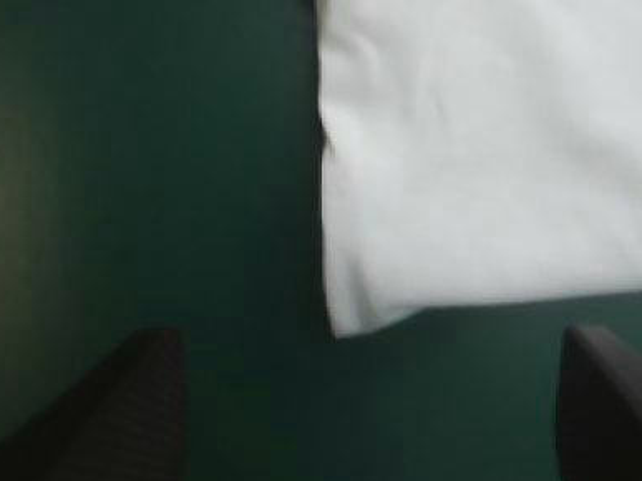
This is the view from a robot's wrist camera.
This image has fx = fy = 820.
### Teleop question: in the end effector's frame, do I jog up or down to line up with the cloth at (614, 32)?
Up.

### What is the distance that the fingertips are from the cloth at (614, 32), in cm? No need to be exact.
11 cm.

